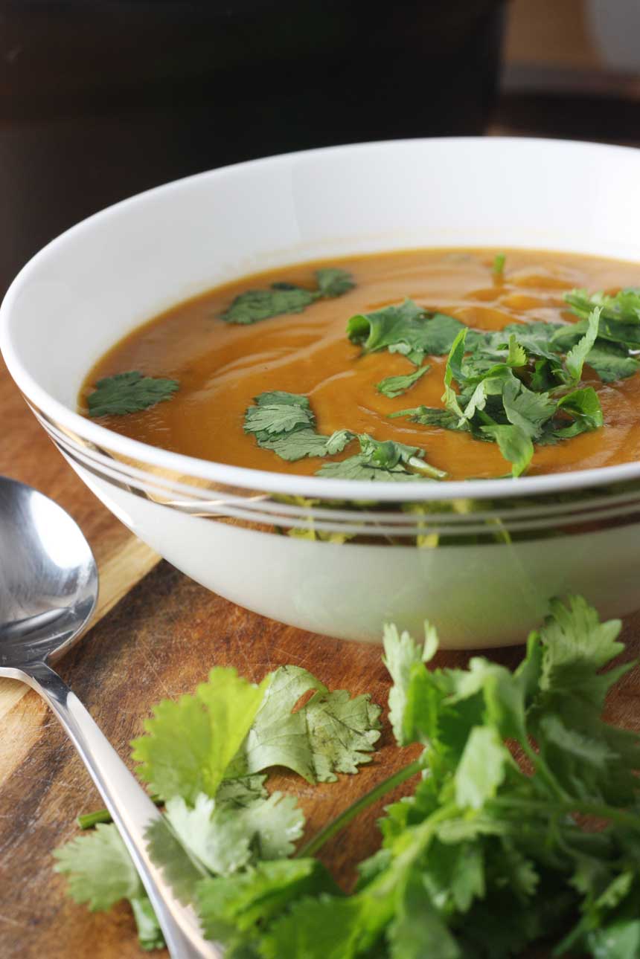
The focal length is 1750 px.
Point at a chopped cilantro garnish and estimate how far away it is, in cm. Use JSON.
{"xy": [516, 389], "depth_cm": 34.9}
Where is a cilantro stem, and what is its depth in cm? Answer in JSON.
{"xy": [358, 809], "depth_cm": 30.1}
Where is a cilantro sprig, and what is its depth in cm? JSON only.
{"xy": [224, 786], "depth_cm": 32.0}
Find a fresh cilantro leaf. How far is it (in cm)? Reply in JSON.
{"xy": [310, 729], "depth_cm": 33.3}
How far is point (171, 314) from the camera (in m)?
0.44
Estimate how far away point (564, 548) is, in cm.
30.6
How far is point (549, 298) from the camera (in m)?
0.44
